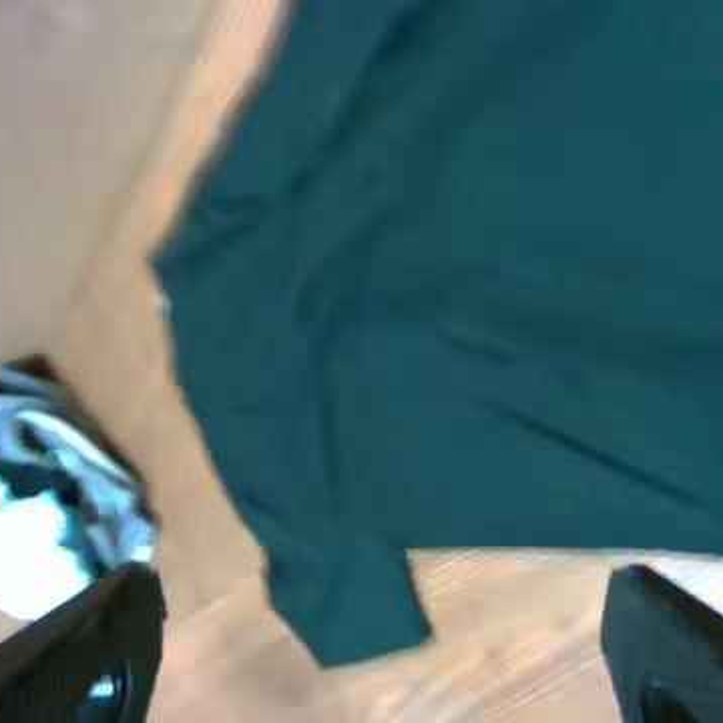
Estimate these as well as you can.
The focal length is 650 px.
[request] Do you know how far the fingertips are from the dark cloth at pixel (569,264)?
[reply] From the fingertips, the distance to the dark cloth at pixel (569,264) comes to 340 millimeters.
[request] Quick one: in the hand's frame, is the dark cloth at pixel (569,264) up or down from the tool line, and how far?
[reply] The up/down move of the end effector in its own frame that lines it up with the dark cloth at pixel (569,264) is 42 millimeters down.
